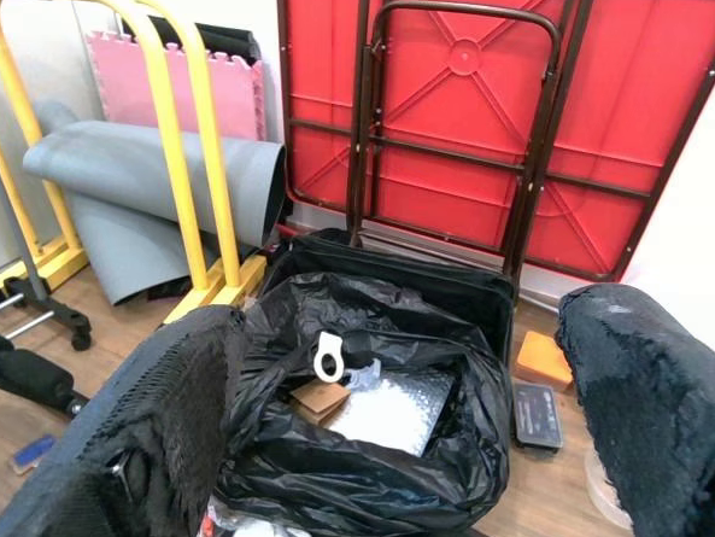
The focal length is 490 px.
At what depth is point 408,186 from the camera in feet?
3.767

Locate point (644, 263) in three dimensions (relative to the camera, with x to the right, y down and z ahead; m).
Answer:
(0.598, -0.010, 1.043)

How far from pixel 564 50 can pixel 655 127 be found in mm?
211

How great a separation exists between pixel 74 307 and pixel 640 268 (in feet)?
4.384

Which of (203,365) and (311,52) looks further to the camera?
(311,52)

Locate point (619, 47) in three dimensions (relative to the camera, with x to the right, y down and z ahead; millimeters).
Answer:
(446, -376, 844)

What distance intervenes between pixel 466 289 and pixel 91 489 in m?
0.865

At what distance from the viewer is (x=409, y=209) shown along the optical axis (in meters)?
1.178

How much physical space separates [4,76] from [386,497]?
1.150 metres

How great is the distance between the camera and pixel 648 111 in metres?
0.873

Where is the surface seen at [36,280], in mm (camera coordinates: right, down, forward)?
(-742, 28, 1136)

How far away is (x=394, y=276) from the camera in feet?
3.081

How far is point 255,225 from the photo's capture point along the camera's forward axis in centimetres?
117.0

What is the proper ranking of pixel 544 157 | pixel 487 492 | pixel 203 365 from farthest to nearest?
pixel 544 157
pixel 487 492
pixel 203 365

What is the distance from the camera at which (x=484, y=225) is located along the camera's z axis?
43.68 inches

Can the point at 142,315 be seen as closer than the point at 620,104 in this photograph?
No

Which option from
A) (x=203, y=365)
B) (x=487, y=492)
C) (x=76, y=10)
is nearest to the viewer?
(x=203, y=365)

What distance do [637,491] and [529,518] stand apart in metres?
0.925

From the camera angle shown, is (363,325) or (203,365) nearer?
(203,365)

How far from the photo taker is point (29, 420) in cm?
99.9

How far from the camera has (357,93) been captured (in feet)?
3.363

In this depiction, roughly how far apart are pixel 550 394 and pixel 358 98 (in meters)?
0.722

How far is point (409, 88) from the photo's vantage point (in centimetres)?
102.5
